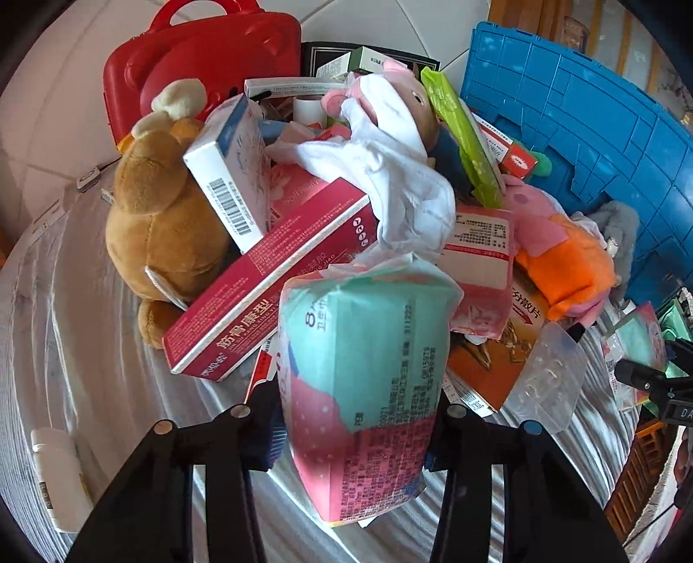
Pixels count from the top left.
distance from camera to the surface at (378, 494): 2.7 inches
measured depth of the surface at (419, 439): 2.6 inches
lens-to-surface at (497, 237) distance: 6.0 inches
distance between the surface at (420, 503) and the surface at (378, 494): 3.8 inches
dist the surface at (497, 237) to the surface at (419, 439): 5.5 inches
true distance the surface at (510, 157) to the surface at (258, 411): 13.8 inches
